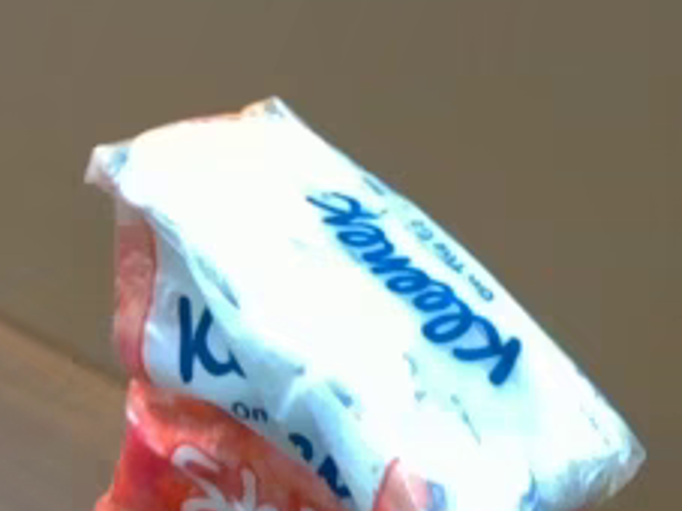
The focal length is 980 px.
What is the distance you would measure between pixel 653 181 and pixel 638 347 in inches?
2.73

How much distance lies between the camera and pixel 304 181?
4.05 inches

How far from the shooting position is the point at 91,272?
1.700 feet

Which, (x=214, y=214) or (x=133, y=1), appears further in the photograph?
(x=133, y=1)

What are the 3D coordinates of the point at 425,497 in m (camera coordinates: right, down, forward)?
(0.007, 0.020, 0.080)

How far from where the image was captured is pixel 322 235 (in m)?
0.098

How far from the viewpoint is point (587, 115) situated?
0.326 m

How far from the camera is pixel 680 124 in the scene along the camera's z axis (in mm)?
310

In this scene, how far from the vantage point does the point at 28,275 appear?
1.799 feet

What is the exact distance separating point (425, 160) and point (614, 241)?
0.078 metres

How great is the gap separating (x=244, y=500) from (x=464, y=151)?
0.272m

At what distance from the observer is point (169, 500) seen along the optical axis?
109mm

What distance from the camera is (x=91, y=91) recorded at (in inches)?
17.87

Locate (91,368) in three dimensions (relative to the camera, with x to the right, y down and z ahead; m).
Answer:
(-0.136, 0.062, 0.558)

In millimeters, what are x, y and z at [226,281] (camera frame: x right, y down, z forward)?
(-10, 2, 93)

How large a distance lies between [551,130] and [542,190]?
0.024m

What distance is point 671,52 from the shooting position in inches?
11.84

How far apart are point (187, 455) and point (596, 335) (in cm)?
28.6
